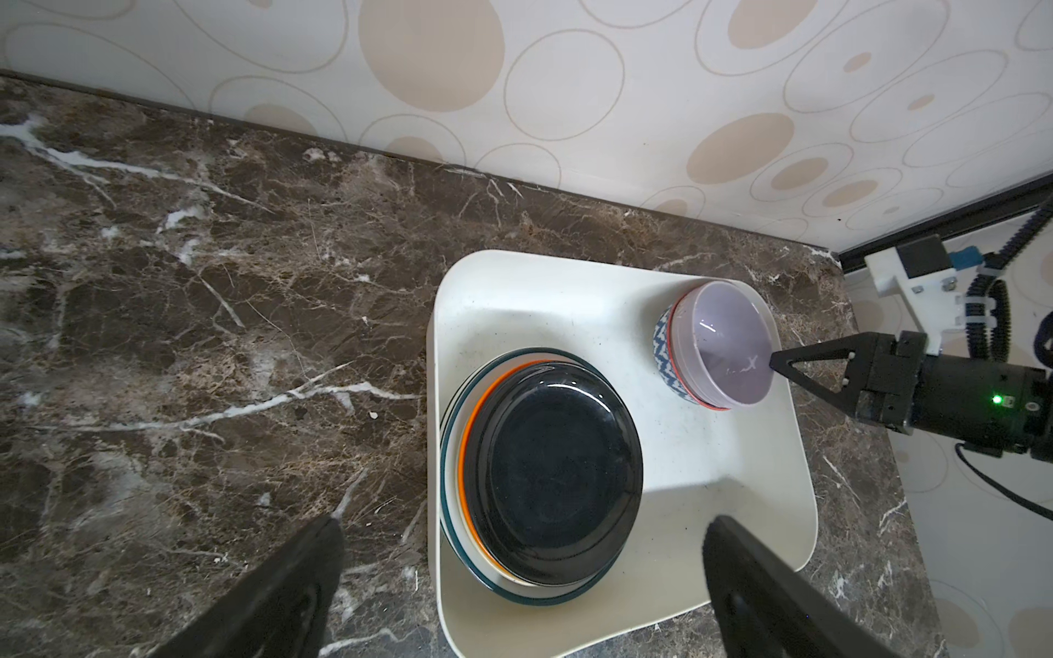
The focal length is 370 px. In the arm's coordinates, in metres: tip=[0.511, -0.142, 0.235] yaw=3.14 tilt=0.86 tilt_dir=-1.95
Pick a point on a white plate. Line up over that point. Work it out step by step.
White plate: at (456, 484)
Spot straight below the gripper: (405, 486)
Offset right in the image ≈ 0.028 m
Offset up in the image ≈ 0.003 m
Image right, in the arm's axes = (cos(yaw), sin(yaw)) = (cos(3.14), sin(3.14)) = (-1.000, 0.002)
Image up, in the arm's axes = (-sin(yaw), cos(yaw)) = (-0.002, -1.000)
Move = offset right * image right + offset up * image up = 0.028 * (-1.000, 0.002) + 0.003 * (-0.002, -1.000) = (-0.028, -0.003) m
Goal = tip + move = (0.511, -0.142) + (-0.028, -0.003) = (0.483, -0.145) m
Distance to move = sqrt((-0.028)^2 + (-0.003)^2) = 0.028 m
Lined up before moving (within 0.02 m)? 0.028 >= 0.02, so no
